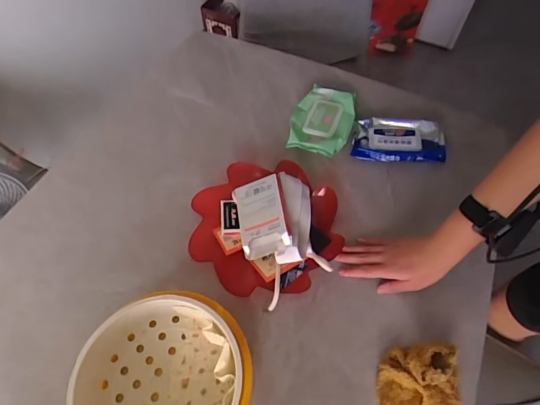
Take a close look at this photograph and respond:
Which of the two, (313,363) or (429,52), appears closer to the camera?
(313,363)

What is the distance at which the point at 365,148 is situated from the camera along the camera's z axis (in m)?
0.688

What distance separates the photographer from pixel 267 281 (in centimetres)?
55.9

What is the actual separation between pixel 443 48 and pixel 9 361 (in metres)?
1.940

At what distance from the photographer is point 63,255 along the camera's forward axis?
1.976 feet

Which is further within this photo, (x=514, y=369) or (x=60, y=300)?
(x=514, y=369)

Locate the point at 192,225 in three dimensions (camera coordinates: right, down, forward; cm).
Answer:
(-13.2, 3.9, 64.4)

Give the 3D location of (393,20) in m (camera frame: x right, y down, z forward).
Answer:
(0.511, -0.753, 1.559)

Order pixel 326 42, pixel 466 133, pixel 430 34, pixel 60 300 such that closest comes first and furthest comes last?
pixel 60 300, pixel 466 133, pixel 326 42, pixel 430 34

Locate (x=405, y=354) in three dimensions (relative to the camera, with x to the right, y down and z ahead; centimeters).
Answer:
(18.5, 20.8, 51.6)

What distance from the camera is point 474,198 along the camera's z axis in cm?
50.6

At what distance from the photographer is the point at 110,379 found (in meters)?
0.514

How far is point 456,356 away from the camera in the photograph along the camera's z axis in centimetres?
51.9

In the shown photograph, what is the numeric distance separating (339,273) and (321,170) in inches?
7.82

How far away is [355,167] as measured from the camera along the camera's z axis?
0.697 m

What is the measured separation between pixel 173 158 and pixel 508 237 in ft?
1.871

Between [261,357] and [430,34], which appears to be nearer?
[261,357]

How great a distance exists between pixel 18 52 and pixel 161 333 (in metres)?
1.086

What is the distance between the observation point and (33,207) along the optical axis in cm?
65.6

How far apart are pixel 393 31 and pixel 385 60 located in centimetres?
14.2

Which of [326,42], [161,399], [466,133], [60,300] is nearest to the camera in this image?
[161,399]

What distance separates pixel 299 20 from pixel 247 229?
2.775ft

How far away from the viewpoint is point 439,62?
5.899 feet
